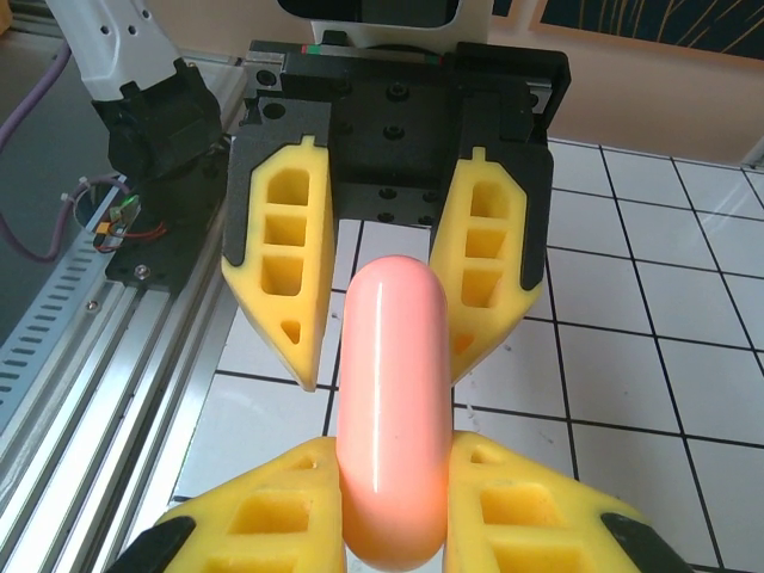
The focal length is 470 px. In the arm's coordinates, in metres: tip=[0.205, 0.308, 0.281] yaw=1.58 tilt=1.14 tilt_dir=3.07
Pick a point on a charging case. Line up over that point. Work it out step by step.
Charging case: pixel (392, 395)
Going straight down, the gripper lands at: (392, 465)
Offset right in the image: about -0.003 m
Offset up in the image: about 0.005 m
Image right, in the arm's axes = (cos(yaw), sin(yaw)) = (cos(1.58), sin(1.58)) = (-0.009, 1.000)
Image up, in the arm's axes = (-sin(yaw), cos(yaw)) = (-1.000, -0.009)
Move = offset right * image right + offset up * image up = -0.003 * (-0.009, 1.000) + 0.005 * (-1.000, -0.009) = (-0.005, -0.003) m
Goal = tip + move = (0.205, 0.308) + (-0.005, -0.003) = (0.200, 0.305) m
Length of the move = sqrt((-0.005)^2 + (-0.003)^2) = 0.006 m
Already lined up (within 0.02 m)? 0.006 < 0.02, so yes
